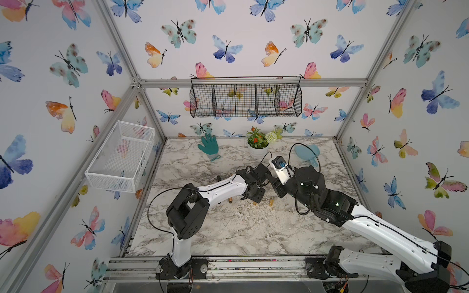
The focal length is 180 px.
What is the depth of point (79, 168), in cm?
59.3
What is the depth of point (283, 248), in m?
0.810
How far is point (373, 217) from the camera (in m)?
0.456
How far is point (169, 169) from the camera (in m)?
1.077
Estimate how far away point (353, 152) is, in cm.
112.4
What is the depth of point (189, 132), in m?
1.250
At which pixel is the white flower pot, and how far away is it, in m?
(258, 153), 1.074 m
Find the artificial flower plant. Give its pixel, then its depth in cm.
(256, 139), 100.0 cm
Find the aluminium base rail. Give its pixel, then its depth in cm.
(118, 269), 76.3 cm
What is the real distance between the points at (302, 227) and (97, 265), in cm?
86.0
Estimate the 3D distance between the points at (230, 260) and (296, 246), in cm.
29.5
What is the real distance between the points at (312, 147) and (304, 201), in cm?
74.7
